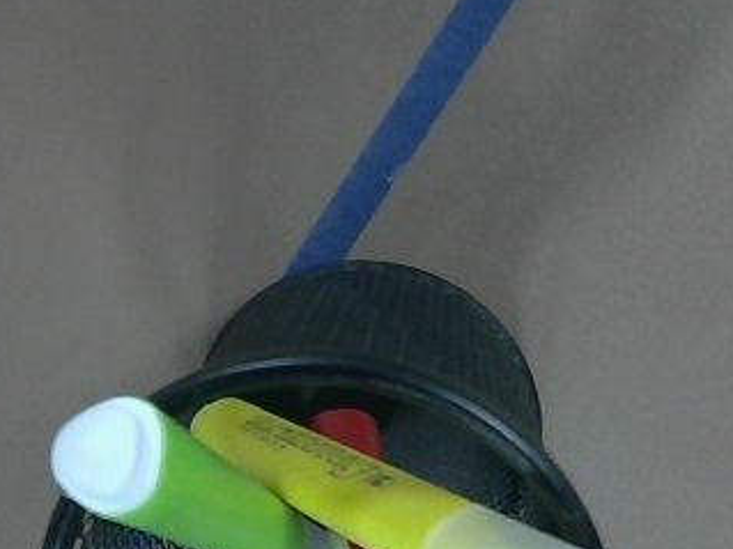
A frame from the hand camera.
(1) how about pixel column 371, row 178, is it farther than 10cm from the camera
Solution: Yes.
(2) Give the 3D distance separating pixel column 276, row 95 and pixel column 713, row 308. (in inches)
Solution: 4.3in.
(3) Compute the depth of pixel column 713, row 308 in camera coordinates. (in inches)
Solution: 9.5in.
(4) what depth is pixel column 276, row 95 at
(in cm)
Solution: 24.1cm.
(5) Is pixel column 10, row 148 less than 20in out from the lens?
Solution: Yes.
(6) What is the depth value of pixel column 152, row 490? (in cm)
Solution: 13.3cm.
